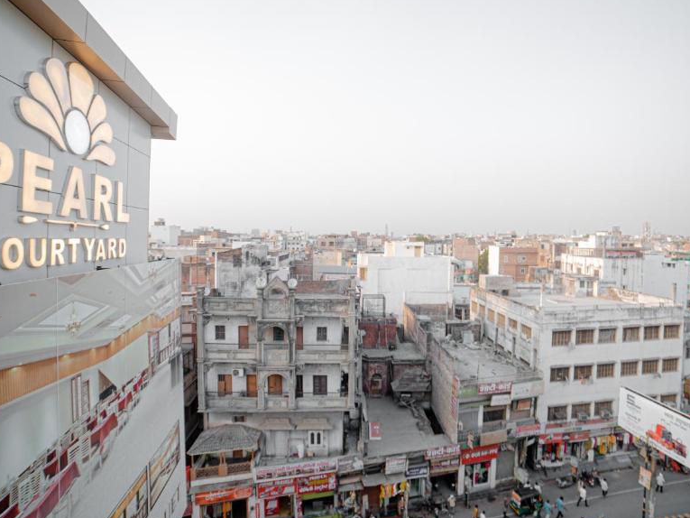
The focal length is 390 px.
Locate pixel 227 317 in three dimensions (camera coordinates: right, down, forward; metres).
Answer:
(-6.12, 3.05, 21.70)

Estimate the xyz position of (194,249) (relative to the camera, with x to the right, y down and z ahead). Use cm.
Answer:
(-2014, -142, 5526)

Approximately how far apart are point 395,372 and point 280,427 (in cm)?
950

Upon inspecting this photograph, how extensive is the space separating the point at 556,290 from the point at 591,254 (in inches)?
997

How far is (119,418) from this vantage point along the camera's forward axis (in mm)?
7893

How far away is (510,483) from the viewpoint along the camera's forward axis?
23405mm

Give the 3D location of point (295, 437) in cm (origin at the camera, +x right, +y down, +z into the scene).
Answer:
(-254, 956, 2197)

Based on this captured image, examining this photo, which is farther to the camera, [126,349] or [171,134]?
[171,134]

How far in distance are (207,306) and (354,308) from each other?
25.4 ft

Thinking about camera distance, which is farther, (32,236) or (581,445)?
(581,445)

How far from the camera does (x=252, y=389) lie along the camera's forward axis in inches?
865

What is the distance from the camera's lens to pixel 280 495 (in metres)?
20.8

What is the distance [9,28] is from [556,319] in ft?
88.0

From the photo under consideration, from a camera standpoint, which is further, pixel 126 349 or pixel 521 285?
pixel 521 285

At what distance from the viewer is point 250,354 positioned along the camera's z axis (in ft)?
71.0

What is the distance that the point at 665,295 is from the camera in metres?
50.4

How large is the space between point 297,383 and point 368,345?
1040 centimetres

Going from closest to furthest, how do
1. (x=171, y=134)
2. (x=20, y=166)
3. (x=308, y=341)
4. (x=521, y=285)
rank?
(x=20, y=166)
(x=171, y=134)
(x=308, y=341)
(x=521, y=285)

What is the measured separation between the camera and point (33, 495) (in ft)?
18.2

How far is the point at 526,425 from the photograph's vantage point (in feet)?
77.6

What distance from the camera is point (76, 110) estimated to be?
6409 mm

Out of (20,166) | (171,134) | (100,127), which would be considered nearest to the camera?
(20,166)

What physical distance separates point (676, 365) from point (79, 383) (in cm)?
3342
